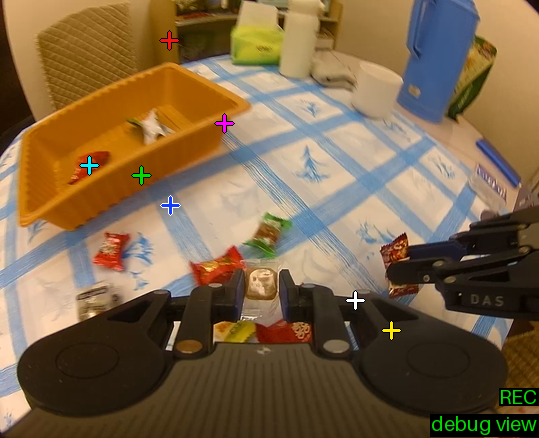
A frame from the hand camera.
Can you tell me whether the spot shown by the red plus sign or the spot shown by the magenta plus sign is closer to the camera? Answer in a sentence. In this photo, of the spot shown by the red plus sign and the spot shown by the magenta plus sign, the one closer to the camera is the spot shown by the magenta plus sign.
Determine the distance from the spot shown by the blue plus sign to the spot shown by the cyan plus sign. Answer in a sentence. Going straight from the spot shown by the blue plus sign to the spot shown by the cyan plus sign covers 4.6 inches.
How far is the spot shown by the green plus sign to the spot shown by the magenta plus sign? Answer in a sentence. The direct distance between the spot shown by the green plus sign and the spot shown by the magenta plus sign works out to 4.4 inches.
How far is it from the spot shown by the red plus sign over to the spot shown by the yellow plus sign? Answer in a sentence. A string stretched from the spot shown by the red plus sign to the spot shown by the yellow plus sign would measure 44.3 inches.
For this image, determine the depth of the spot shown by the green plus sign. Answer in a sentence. The depth of the spot shown by the green plus sign is 9.6 inches.
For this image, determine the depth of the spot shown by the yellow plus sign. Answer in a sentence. In camera coordinates, the spot shown by the yellow plus sign has a depth of 2.4 inches.
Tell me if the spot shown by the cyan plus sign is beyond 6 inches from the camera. Yes.
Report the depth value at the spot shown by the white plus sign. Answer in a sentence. Looking through the camera, the spot shown by the white plus sign is about 3.5 inches away.
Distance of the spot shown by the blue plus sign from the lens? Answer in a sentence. From the look of it, the spot shown by the blue plus sign is 10.0 inches from the camera.
